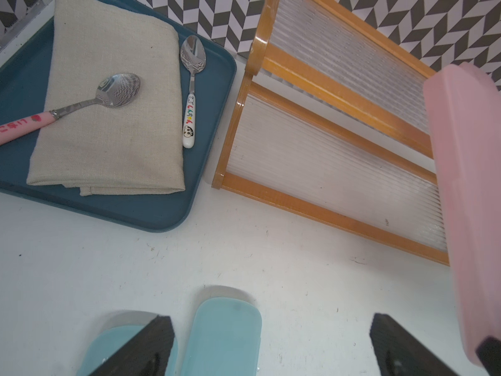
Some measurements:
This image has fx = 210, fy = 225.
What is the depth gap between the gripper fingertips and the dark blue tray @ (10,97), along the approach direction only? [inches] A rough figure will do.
about 9 inches

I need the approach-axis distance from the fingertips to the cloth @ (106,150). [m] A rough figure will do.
about 0.18 meters

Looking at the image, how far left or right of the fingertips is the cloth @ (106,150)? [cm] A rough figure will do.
left 18 centimeters

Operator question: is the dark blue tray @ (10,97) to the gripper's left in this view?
yes

